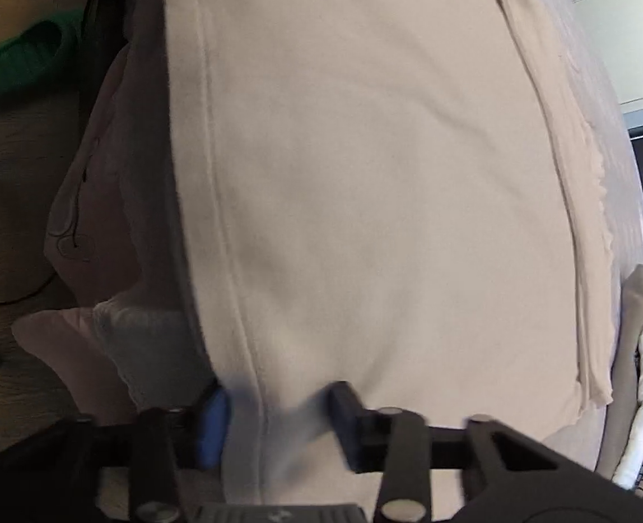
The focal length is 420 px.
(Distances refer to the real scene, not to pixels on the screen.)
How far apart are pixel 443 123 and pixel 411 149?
0.042 metres

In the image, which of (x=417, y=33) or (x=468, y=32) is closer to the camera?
(x=417, y=33)

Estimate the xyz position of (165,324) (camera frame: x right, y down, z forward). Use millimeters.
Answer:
(-62, 25, 158)

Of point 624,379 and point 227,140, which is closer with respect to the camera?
point 227,140

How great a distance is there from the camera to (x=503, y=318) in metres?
0.251

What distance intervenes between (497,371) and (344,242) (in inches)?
5.77

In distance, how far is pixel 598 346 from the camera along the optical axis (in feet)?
1.227

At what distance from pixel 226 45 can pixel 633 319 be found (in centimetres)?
70.2

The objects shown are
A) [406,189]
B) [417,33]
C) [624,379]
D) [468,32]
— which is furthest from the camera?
[624,379]

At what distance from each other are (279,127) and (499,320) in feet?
0.590

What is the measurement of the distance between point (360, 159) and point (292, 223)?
0.159 ft

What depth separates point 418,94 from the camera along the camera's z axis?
0.215 m

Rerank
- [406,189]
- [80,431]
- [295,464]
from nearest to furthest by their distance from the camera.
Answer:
1. [80,431]
2. [295,464]
3. [406,189]

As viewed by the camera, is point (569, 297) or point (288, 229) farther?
point (569, 297)

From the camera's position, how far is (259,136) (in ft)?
0.510

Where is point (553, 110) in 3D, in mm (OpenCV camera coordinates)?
(254, -166, 387)

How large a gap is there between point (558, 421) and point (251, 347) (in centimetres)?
31.6

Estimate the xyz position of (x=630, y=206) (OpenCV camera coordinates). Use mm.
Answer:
(803, -158, 867)

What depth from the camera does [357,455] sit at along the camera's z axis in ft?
0.305

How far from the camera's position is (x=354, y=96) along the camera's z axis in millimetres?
186

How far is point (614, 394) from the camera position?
0.491 metres

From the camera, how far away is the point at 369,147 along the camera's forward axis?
18.7cm

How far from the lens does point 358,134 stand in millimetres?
184
